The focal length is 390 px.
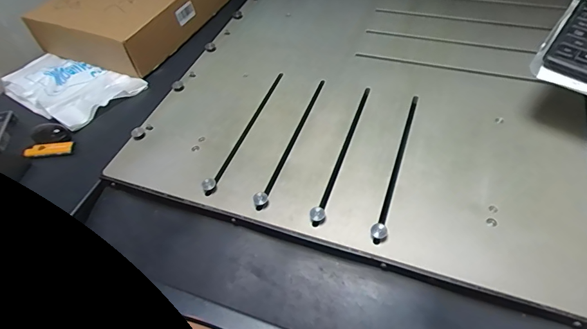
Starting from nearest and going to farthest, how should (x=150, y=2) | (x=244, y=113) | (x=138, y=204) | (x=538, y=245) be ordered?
(x=538, y=245) < (x=138, y=204) < (x=244, y=113) < (x=150, y=2)

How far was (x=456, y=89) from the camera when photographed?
631 millimetres

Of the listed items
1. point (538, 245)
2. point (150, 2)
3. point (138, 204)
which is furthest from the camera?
point (150, 2)

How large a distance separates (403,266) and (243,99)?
37.7 cm

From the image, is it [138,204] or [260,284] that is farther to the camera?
[138,204]

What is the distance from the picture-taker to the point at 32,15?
73.6 cm

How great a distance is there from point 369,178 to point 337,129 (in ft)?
0.34

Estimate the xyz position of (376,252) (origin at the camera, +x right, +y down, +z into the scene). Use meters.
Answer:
(0.099, 0.105, 0.464)

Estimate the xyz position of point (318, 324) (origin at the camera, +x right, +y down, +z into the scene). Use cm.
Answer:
(2.9, 18.9, 45.4)

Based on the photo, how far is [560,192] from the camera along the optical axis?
1.579 ft

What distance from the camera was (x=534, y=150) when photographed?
53.0 cm

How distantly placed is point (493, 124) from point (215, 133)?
0.42 meters

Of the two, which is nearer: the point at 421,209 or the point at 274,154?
the point at 421,209

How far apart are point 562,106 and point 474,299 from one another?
1.102 feet

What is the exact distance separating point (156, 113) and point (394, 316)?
0.48 m

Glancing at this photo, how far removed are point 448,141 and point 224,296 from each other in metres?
0.38

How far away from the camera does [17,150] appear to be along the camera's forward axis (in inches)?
25.35

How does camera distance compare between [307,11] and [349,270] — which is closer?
[349,270]

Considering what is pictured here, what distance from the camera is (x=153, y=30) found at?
29.26 inches

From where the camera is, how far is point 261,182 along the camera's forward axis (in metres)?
0.54

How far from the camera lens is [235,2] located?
0.89 meters

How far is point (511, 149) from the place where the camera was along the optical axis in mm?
537

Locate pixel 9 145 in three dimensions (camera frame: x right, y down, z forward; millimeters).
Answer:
(-472, -32, 643)
